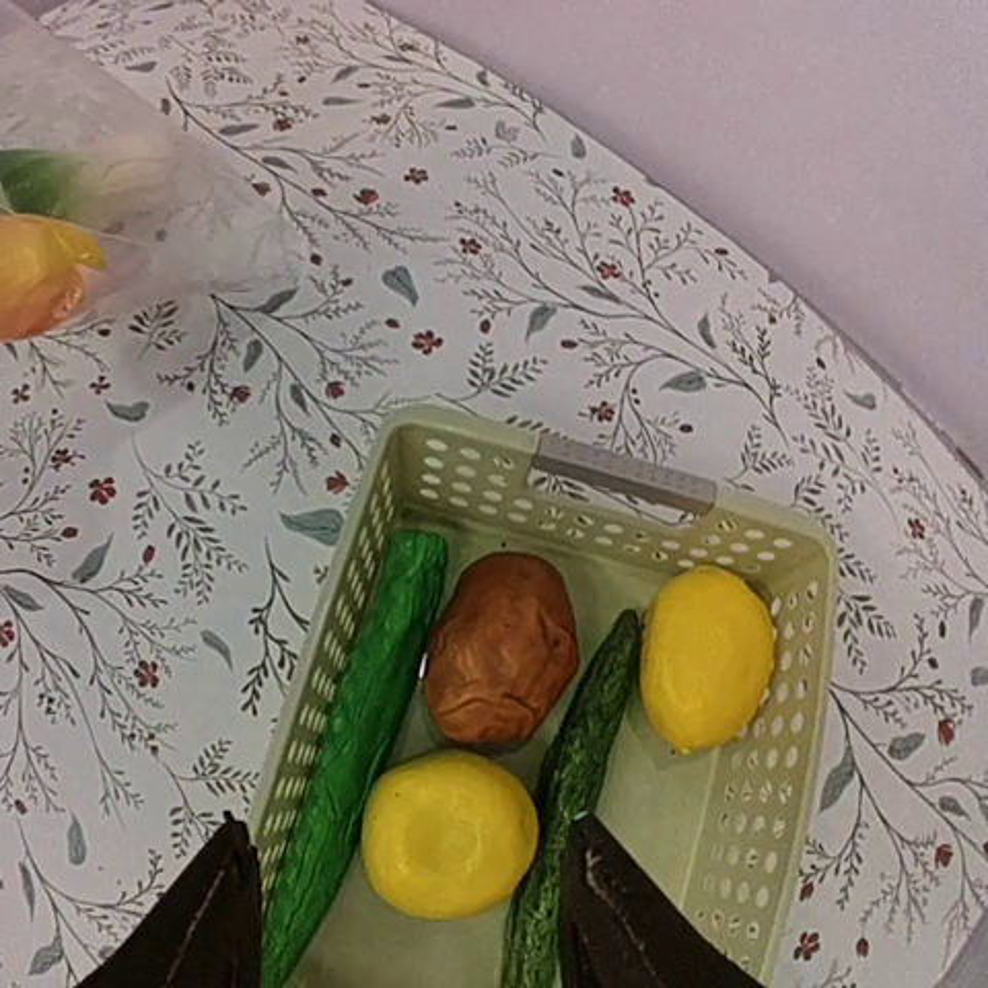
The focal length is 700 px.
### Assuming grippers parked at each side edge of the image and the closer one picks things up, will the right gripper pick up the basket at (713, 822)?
yes

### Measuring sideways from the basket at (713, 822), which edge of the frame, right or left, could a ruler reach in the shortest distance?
right

